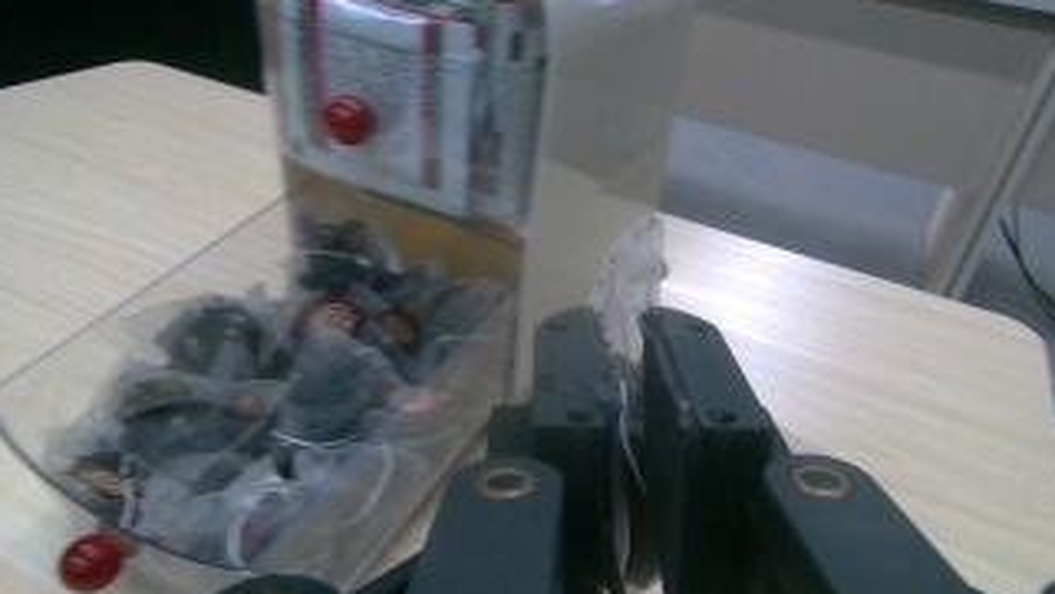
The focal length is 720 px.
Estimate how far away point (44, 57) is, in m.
0.997
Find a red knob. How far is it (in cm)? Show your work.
Location: (93, 562)
Edge pixels: (76, 541), (113, 579)
Apparent size = sqrt((113 - 76)**2 + (579 - 541)**2) = 53 px
Physical size ~ 1.6 cm
Distance = focal length * physical size / apparent size = 720 * 1.6 / 53 = 21.7 cm
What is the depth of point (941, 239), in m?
1.644
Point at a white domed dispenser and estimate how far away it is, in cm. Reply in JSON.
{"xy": [581, 21], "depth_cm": 23.4}
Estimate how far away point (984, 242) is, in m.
1.449
